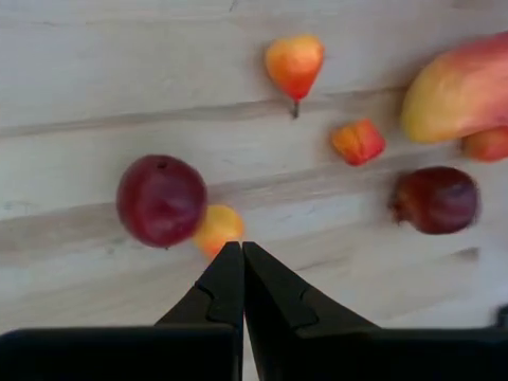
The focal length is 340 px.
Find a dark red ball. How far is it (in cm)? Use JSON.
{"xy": [162, 199], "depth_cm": 16.5}
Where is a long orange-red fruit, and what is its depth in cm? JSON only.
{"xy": [475, 82], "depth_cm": 19.4}
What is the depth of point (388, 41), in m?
0.222
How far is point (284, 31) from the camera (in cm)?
20.1
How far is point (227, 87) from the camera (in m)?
0.201
